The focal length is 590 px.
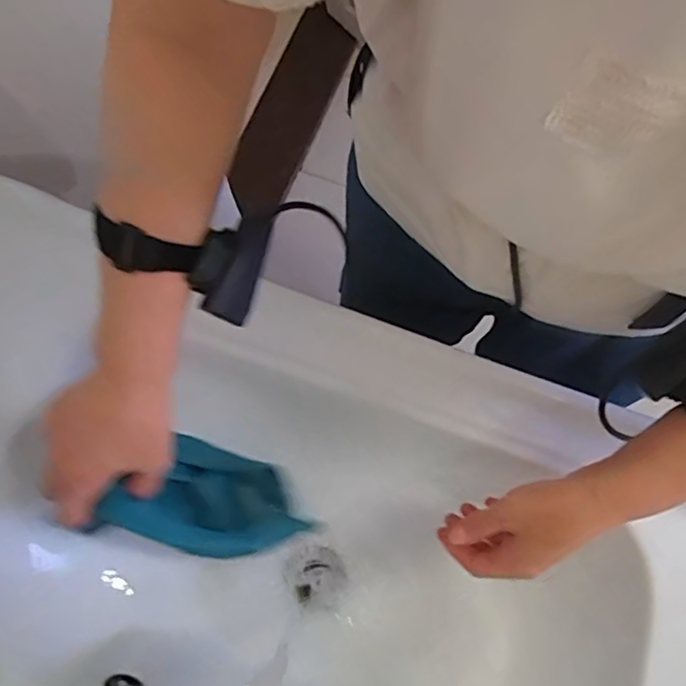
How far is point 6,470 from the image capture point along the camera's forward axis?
0.501m

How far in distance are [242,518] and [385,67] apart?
0.380m

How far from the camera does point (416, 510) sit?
0.550 m

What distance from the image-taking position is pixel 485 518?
422mm

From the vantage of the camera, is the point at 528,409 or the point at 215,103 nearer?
the point at 215,103

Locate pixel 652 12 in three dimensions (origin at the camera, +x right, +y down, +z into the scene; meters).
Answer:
(0.090, -0.096, 0.172)

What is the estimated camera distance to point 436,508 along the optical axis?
0.543 m

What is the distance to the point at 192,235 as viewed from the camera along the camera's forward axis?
0.366 meters

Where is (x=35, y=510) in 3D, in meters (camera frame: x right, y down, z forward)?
(-0.266, 0.146, 0.512)

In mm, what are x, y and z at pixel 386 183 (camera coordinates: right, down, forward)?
(32, -117, 438)

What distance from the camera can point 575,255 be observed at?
269 millimetres

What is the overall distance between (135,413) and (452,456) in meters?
0.277

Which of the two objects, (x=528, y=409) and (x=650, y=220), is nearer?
(x=650, y=220)

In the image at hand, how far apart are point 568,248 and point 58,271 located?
1.372ft

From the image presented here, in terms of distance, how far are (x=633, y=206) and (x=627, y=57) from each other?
2.58 inches

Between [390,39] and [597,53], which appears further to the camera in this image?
[390,39]

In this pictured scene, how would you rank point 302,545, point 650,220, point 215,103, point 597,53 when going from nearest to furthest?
point 597,53 < point 650,220 < point 215,103 < point 302,545

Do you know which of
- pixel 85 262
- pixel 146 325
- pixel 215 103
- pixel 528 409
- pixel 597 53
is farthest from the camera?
pixel 85 262

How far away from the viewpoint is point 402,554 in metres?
0.576

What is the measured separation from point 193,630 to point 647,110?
0.530 metres

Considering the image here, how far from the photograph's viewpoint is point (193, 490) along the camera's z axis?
1.611 ft

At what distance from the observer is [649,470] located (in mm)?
358

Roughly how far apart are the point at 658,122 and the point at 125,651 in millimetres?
540
